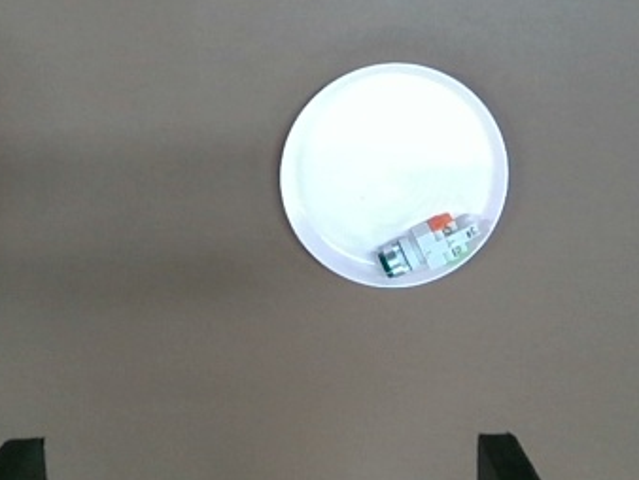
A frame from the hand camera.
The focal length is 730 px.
Looking through the camera, the spot at <539, 203> is about 61.1 cm away.
The spot at <424, 172> lies at roughly 60.2 cm from the camera.
From the spot at <539, 203> to the spot at <326, 93> it is 20.0 cm.
The spot at <341, 184> sits 60.6 cm from the camera.
